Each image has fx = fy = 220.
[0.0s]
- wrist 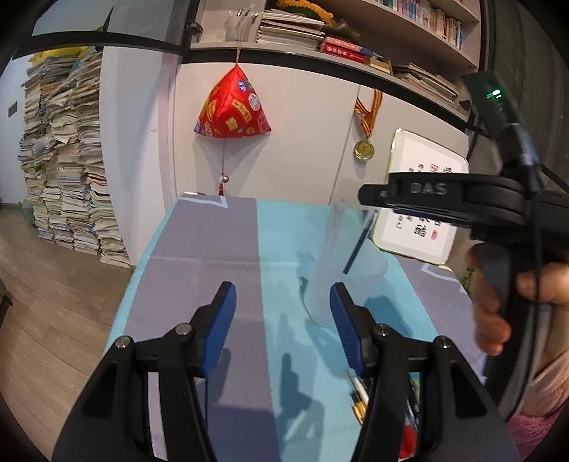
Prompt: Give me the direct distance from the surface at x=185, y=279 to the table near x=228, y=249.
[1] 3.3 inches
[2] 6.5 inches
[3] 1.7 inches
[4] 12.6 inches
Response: [1] 3.3 inches

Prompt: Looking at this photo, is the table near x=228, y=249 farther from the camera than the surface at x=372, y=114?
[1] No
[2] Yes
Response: [1] No

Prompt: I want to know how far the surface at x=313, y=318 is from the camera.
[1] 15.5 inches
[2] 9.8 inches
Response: [2] 9.8 inches

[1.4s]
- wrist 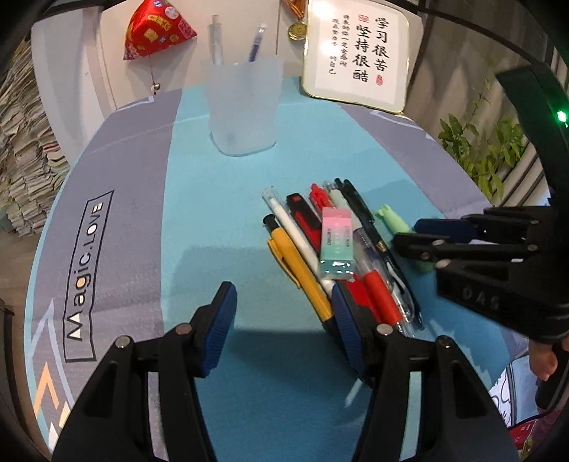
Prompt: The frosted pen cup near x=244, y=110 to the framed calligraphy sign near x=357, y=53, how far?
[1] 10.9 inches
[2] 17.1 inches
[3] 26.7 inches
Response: [1] 10.9 inches

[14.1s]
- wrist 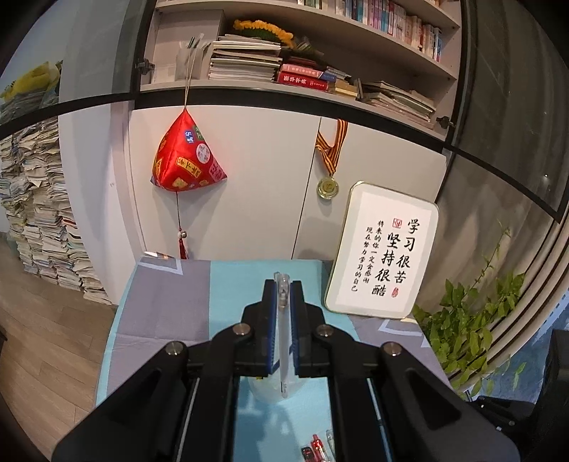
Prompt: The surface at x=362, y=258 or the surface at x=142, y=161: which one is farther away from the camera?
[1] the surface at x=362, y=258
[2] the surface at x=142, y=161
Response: [2] the surface at x=142, y=161

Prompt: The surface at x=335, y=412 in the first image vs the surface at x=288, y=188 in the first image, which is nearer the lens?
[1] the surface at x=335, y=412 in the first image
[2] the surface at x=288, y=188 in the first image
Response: [1] the surface at x=335, y=412 in the first image

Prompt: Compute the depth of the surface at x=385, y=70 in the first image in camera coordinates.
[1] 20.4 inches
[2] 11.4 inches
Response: [1] 20.4 inches

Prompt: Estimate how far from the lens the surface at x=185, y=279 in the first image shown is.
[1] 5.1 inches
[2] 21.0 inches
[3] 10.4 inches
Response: [3] 10.4 inches

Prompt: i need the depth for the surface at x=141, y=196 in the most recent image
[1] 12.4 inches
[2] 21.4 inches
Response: [2] 21.4 inches

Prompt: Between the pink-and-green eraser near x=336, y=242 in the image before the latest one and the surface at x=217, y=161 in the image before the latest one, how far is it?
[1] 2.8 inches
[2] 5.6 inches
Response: [2] 5.6 inches

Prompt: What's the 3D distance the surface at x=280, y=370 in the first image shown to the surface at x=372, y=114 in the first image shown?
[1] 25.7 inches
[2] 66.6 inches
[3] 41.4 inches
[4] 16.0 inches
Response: [1] 25.7 inches

